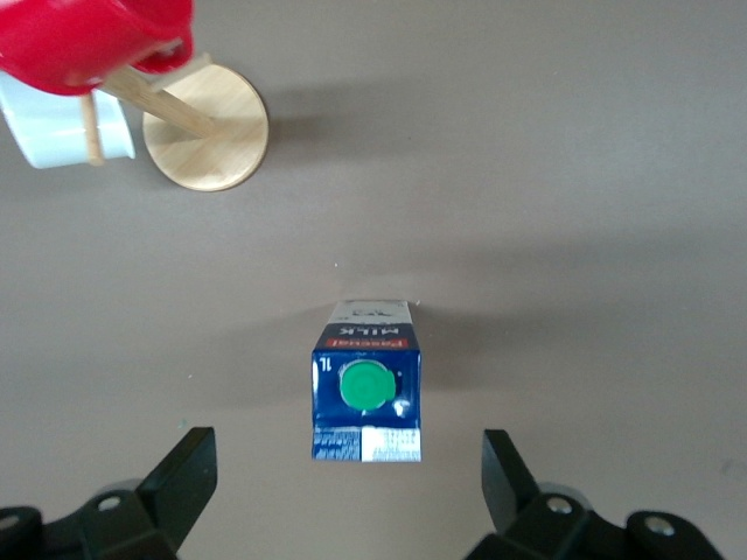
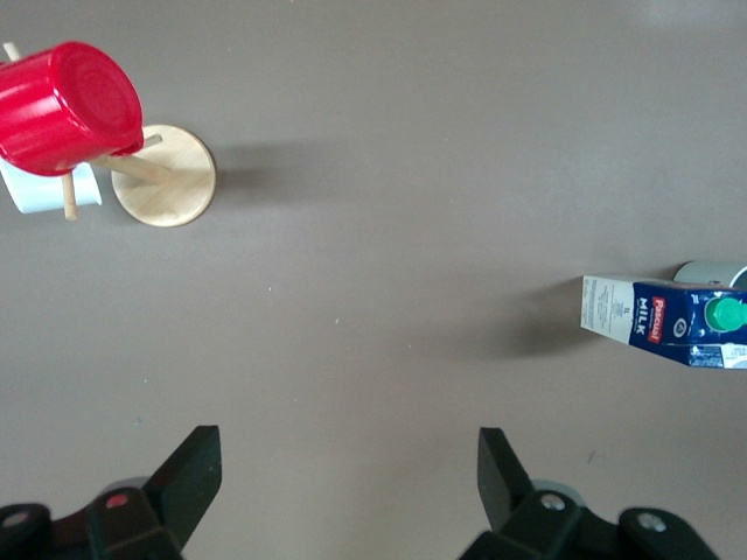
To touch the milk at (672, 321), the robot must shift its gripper 30.0 cm right, 0.2 cm up and 27.9 cm forward.
